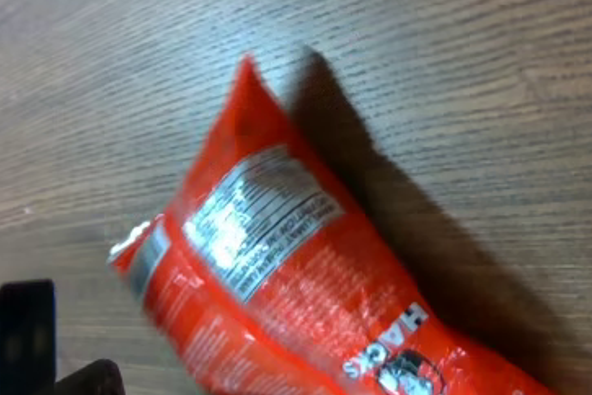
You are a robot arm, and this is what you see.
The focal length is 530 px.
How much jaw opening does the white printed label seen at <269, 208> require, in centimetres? Approx. 4.0 centimetres.
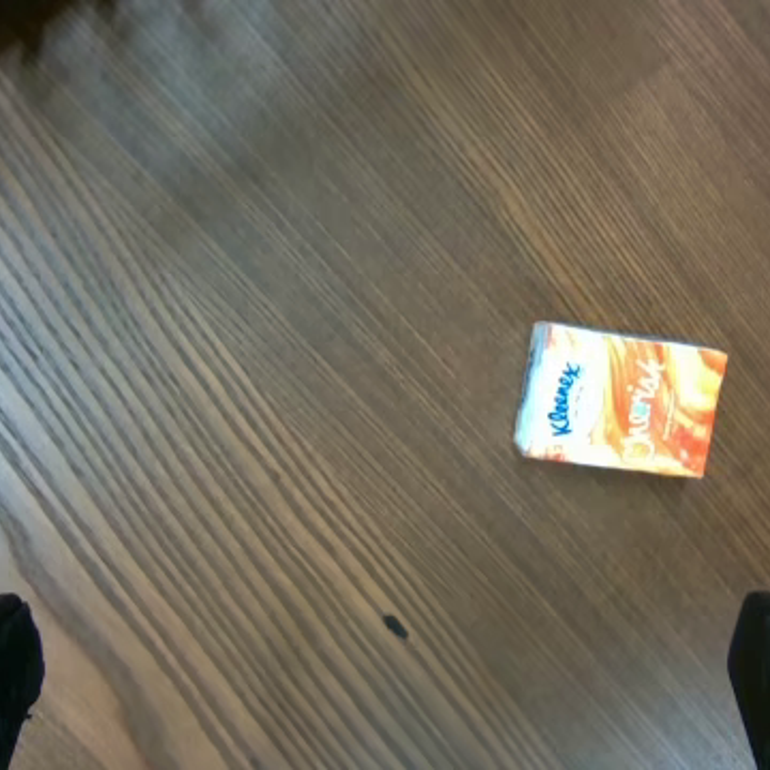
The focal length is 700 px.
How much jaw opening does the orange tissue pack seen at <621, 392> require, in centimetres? Approx. 5.1 centimetres.
